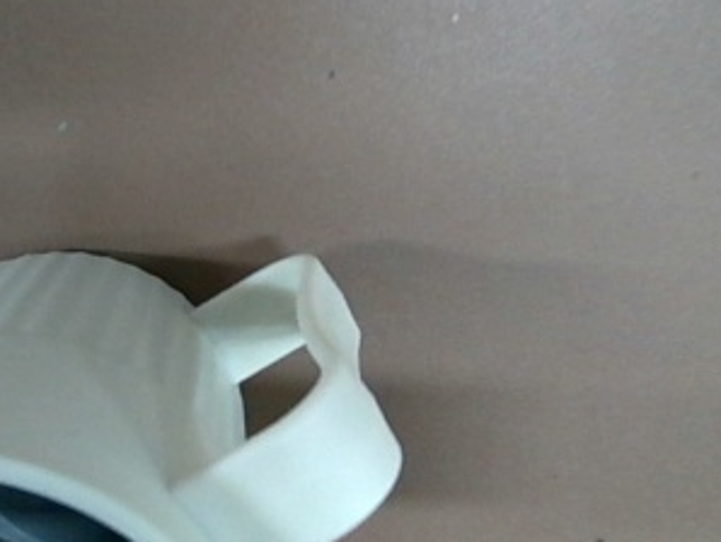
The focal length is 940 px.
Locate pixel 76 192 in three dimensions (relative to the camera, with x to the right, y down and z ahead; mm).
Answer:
(-61, -17, 196)

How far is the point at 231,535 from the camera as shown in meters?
0.13

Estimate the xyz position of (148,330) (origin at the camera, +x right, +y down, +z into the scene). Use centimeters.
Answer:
(-4.0, 1.1, 17.3)

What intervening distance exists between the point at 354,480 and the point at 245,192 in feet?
0.28

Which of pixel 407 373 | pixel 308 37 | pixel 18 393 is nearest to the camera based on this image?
pixel 18 393

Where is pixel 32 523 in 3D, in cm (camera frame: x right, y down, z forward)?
(-7.5, 5.8, 20.6)

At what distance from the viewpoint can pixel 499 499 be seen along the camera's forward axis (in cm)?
22.9

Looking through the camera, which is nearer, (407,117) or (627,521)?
(407,117)

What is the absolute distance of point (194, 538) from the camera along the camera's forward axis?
0.12 metres

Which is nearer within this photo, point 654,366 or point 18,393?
point 18,393

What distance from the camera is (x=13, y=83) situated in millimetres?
188

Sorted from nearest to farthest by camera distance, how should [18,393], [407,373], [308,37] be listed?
1. [18,393]
2. [308,37]
3. [407,373]

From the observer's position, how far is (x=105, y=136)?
193 millimetres

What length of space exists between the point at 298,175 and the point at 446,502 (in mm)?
87

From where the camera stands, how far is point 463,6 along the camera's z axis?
0.19 m

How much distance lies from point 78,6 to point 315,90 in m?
0.05

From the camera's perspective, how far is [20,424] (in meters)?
0.12

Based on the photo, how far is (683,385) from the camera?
0.737 ft

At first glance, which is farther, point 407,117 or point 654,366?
point 654,366

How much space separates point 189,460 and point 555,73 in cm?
11.3

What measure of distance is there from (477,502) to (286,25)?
0.392ft

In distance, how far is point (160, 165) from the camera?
196 mm

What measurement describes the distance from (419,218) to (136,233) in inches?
2.42
